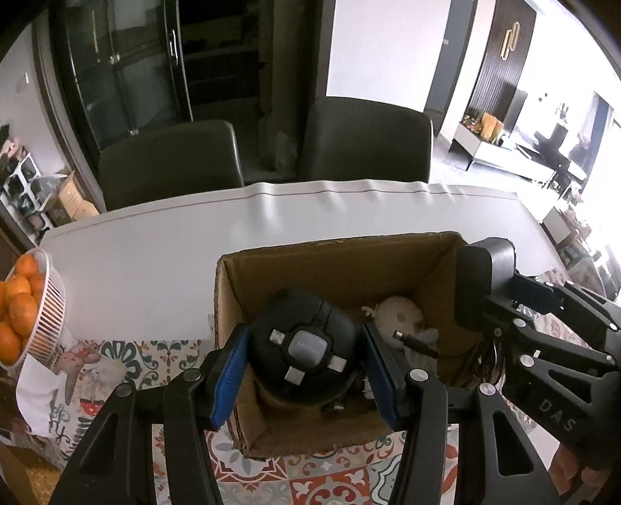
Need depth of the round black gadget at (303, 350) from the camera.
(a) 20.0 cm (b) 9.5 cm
b
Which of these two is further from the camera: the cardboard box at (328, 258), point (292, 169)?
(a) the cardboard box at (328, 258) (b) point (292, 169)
b
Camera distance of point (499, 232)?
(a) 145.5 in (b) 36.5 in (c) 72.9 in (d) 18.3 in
d
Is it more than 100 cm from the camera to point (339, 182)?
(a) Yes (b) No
b
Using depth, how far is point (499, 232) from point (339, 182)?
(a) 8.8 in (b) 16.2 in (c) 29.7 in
b
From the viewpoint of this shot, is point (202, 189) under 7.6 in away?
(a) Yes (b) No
b
